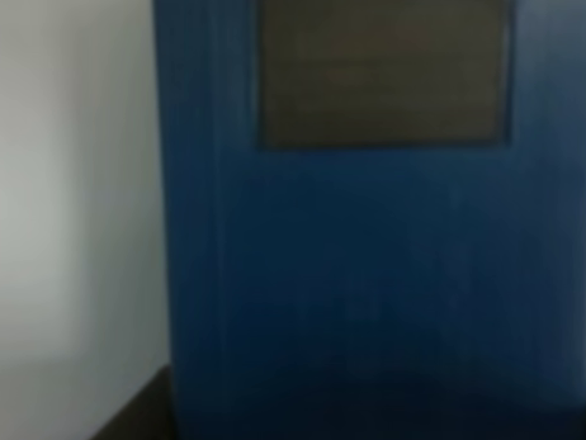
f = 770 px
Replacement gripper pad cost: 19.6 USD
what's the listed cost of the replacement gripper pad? The replacement gripper pad costs 19.6 USD.
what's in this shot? A blurry close view of a dark blue panel, possibly a door or cabinet, with a brownish rectangular section near the top and a pale grey surface to the left.
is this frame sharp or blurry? It's blurry, with soft edges throughout.
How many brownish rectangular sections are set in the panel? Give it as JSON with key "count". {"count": 1}
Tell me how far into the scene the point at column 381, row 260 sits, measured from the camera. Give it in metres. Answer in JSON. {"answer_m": 0.094}
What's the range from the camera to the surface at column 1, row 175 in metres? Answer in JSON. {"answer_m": 0.139}
